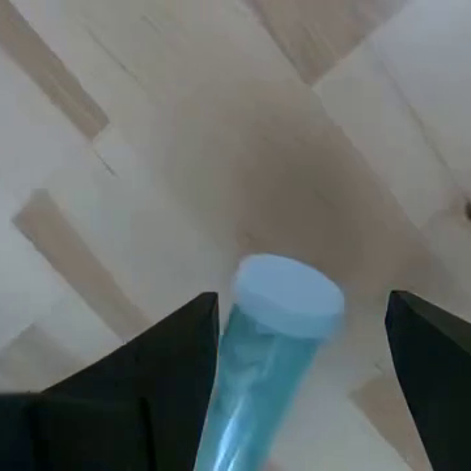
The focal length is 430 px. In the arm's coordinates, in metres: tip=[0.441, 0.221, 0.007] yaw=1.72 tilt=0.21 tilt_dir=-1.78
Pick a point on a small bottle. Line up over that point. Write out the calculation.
Small bottle: at (288, 312)
Where the gripper would land: (308, 304)
Gap right in the image ≈ -0.005 m
Gap up in the image ≈ -0.002 m
Image right, in the arm's axes = (cos(yaw), sin(yaw)) = (cos(1.72), sin(1.72)) = (-0.149, 0.989)
Image up, in the arm's axes = (-sin(yaw), cos(yaw)) = (-0.989, -0.149)
Move = gap right × image right + gap up × image up = -0.005 × (-0.149, 0.989) + (-0.002) × (-0.989, -0.149) = (0.003, -0.005) m
New position = tip + move = (0.441, 0.221) + (0.003, -0.005) = (0.444, 0.216) m
Distance to move = √(0.003² + (-0.005)²) = 0.006 m
Lined up already (within 0.02 m)? 0.006 < 0.02, so yes
